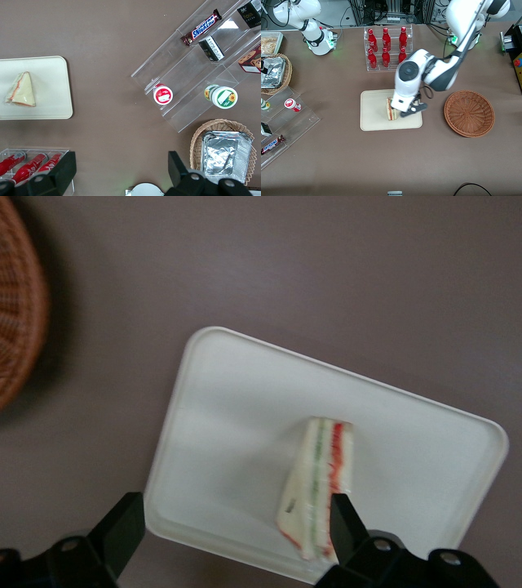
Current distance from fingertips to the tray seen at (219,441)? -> 21.6 cm
